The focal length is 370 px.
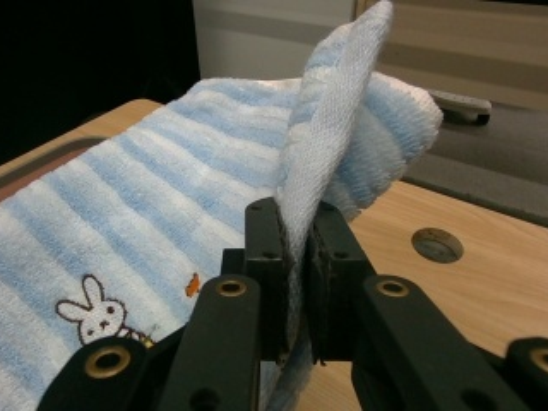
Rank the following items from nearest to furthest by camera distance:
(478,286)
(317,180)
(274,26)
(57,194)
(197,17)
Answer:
(317,180) → (57,194) → (478,286) → (274,26) → (197,17)

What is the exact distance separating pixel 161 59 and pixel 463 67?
3.421ft

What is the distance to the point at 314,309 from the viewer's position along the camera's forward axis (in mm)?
84

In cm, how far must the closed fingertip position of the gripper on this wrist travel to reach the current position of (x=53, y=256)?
8.6

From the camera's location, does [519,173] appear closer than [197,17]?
Yes

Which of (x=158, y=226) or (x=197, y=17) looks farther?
(x=197, y=17)

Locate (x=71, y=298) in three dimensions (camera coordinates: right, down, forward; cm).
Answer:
(-6.9, 3.2, 12.3)

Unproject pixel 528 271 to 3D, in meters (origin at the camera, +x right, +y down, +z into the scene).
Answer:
(0.237, 0.062, 0.358)

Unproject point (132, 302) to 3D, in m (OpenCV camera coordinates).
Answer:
(-0.048, 0.033, 0.123)

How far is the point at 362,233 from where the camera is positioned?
0.396m

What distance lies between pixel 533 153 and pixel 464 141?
0.249 m

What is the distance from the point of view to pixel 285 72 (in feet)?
4.879

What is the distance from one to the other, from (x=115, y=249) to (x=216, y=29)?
5.187ft

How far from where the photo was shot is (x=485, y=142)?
5.154ft

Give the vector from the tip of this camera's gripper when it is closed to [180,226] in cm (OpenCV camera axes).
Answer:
(-4.1, 0.2, 3.5)

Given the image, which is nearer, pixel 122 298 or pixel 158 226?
pixel 122 298

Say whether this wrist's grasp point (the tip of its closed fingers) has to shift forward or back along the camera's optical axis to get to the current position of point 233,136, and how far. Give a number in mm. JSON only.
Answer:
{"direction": "forward", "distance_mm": 60}

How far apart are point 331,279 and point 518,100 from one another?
53.98 inches

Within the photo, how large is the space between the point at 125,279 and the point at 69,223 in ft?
0.114

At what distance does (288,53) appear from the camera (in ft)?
4.702

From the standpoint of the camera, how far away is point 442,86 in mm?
1275

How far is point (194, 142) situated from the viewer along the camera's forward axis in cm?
17.4

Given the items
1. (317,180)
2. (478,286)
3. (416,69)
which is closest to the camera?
(317,180)

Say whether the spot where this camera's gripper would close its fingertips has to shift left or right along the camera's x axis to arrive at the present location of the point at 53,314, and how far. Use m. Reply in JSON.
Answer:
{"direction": "left", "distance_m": 0.076}

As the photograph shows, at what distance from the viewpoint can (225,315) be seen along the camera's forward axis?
0.062m

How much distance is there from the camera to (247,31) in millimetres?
1461

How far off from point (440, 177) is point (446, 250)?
1.136 m
